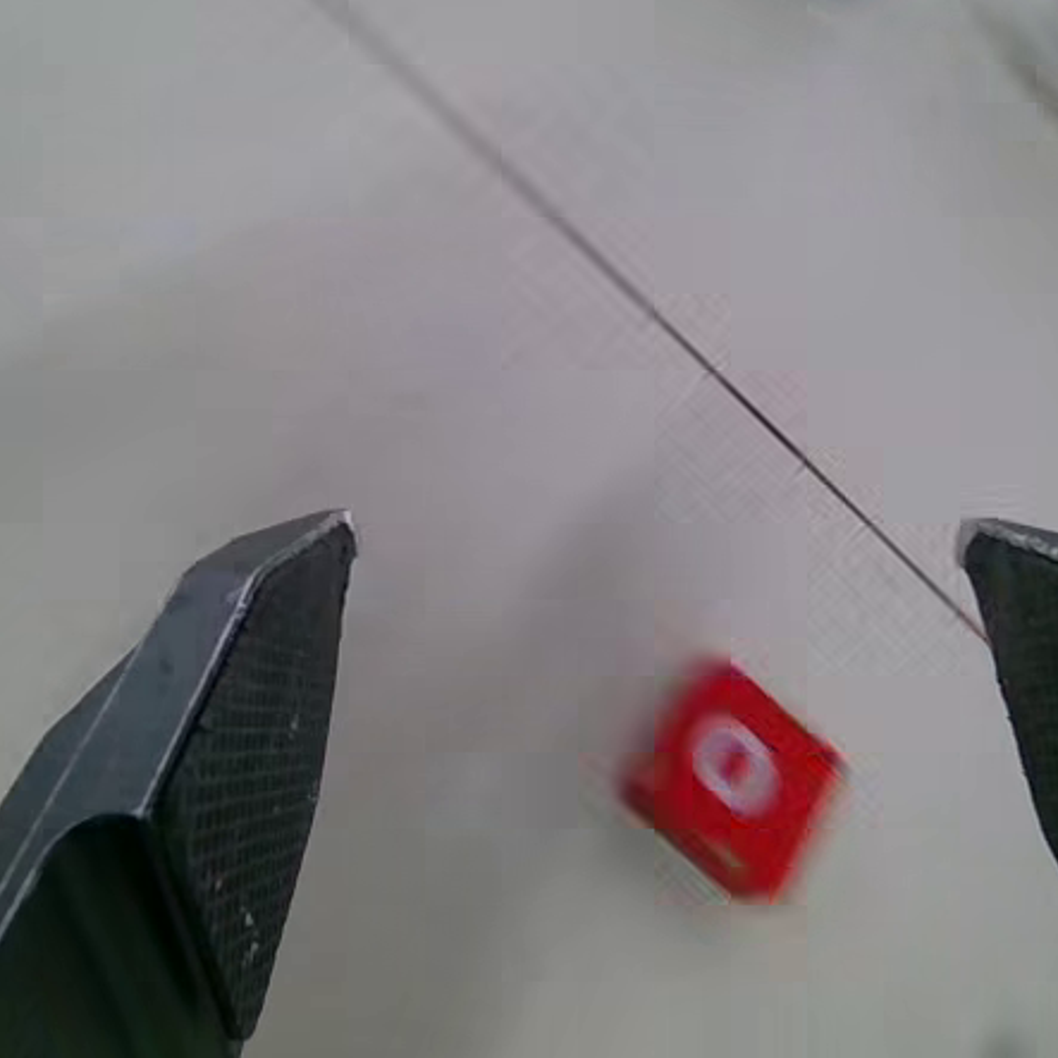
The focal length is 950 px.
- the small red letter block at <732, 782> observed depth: 0.147m
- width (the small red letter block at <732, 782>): 0.028m
